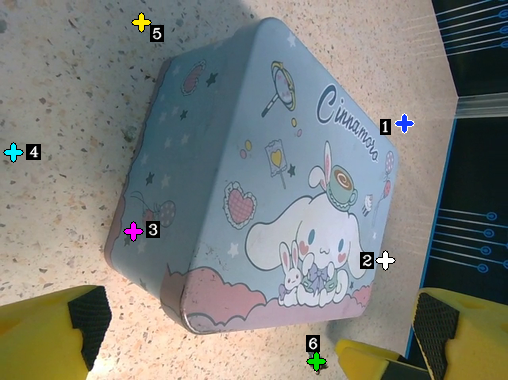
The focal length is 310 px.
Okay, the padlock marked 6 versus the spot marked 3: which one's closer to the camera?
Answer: The spot marked 3
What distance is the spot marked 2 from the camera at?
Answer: 46.2 cm
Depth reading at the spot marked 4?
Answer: 12.7 cm
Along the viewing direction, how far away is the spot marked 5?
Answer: 15.9 cm
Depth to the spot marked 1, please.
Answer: 46.1 cm
